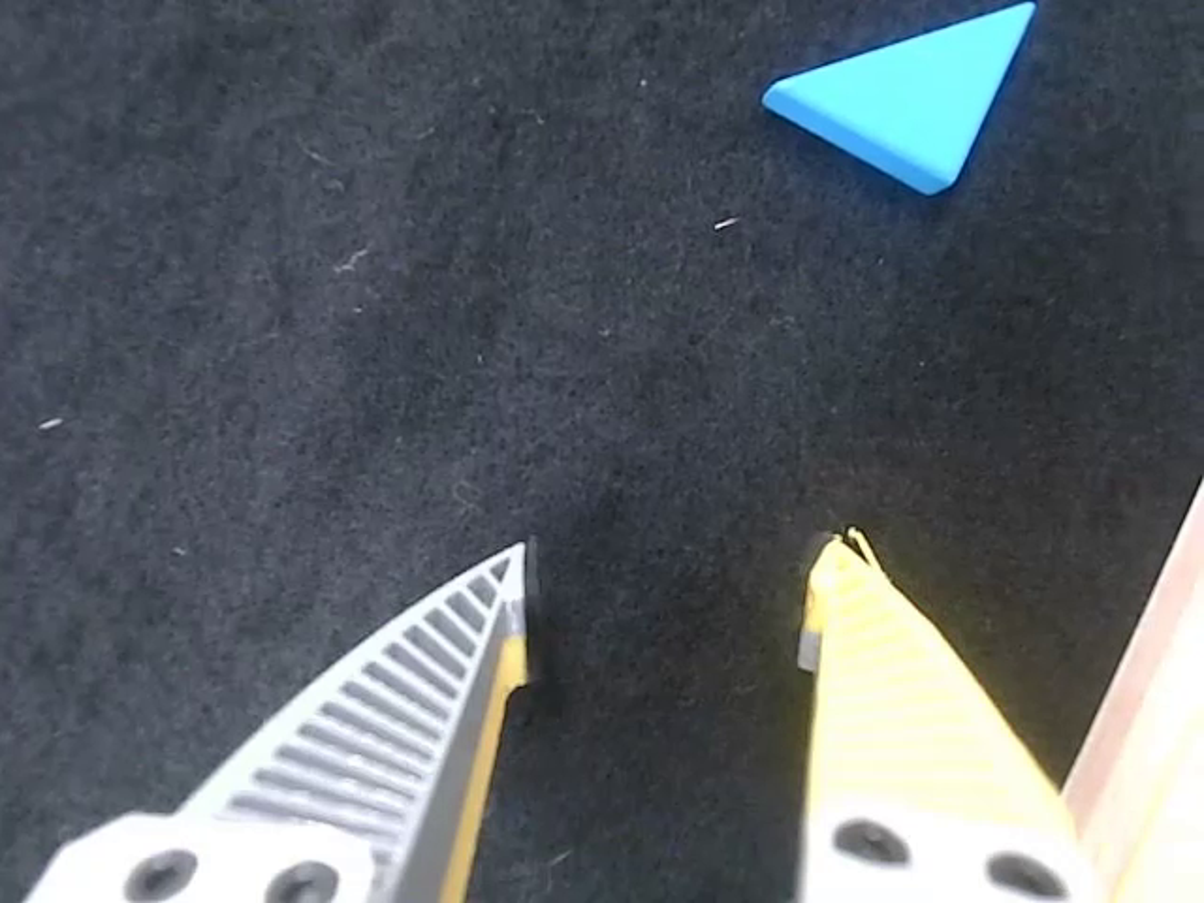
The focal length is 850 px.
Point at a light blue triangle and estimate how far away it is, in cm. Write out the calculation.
Position in the image: (903, 95)
Edge pixels: (895, 44), (942, 191)
Size in the image = sqrt((942 - 895)**2 + (191 - 44)**2) = 154 px
Real size ~ 2.4 cm
Depth = focal length * real size / size in the image = 850 * 2.4 / 154 = 13.2 cm
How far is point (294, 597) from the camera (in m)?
0.13
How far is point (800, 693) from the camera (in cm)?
14.2
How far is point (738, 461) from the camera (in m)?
0.14
